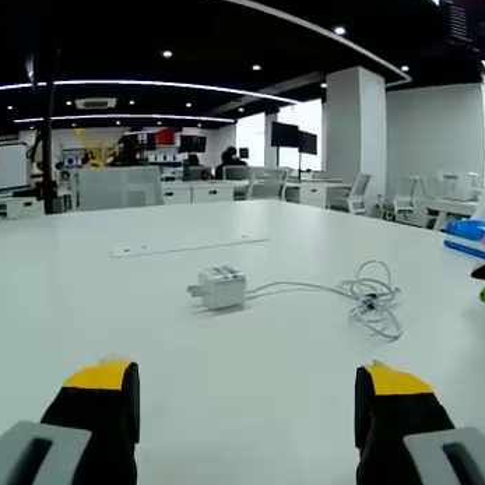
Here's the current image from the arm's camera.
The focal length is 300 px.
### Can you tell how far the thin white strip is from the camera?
I'd say 52.1 cm.

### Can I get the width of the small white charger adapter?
5.7 cm

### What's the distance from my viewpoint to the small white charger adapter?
Somewhere near 28.1 cm.

